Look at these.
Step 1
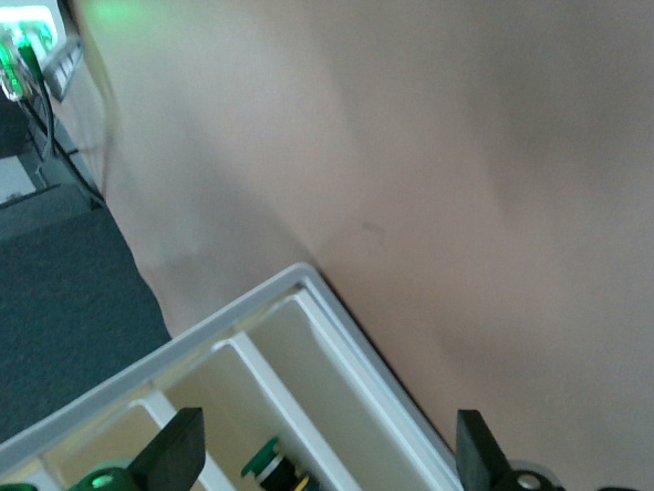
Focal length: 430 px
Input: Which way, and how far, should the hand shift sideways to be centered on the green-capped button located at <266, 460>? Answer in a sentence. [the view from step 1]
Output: The side-to-side move that centers the gripper on the green-capped button located at <266, 460> is 6.3 centimetres to the left.
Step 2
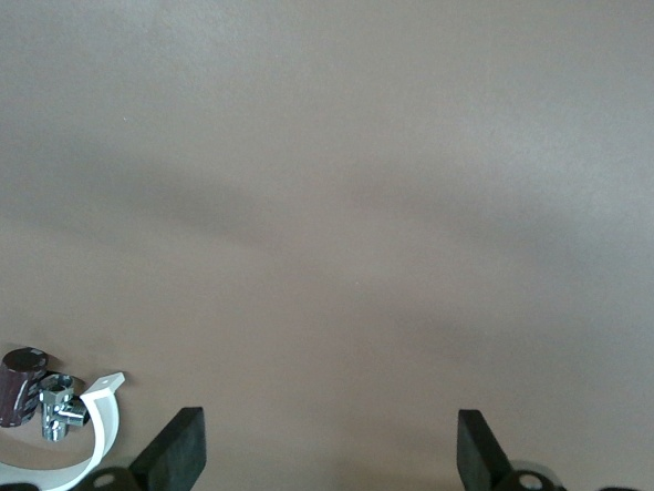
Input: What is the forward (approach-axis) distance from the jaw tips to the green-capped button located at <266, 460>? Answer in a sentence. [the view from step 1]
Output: The forward offset of the green-capped button located at <266, 460> from the gripper's fingertips along the gripper's pointing direction is 16.6 centimetres.
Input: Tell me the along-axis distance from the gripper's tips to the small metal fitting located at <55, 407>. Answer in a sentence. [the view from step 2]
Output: Along the gripper's pointing direction, the small metal fitting located at <55, 407> lies ahead of the fingertips by 18.6 centimetres.
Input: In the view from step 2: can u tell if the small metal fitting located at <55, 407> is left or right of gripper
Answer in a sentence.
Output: For alignment with the small metal fitting located at <55, 407>, the direction of travel is left.
